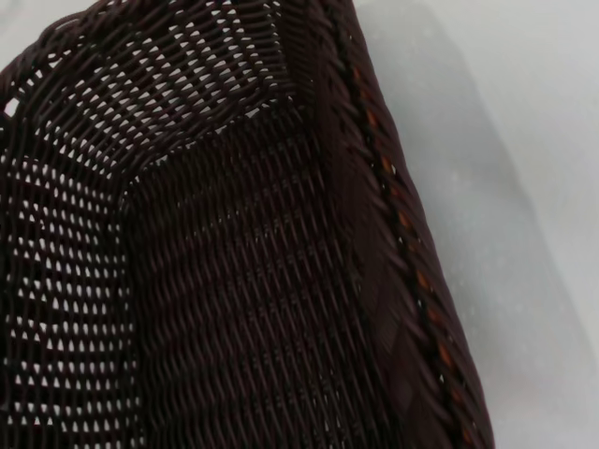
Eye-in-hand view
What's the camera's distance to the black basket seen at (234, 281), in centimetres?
It's roughly 33.6 cm from the lens.

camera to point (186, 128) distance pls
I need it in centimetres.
37.5 cm from the camera.

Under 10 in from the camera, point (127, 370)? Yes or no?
no

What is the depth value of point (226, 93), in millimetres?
Somewhere near 359 mm.

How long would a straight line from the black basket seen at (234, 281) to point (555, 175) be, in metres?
It comes to 0.183 m.

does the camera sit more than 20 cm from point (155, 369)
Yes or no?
yes

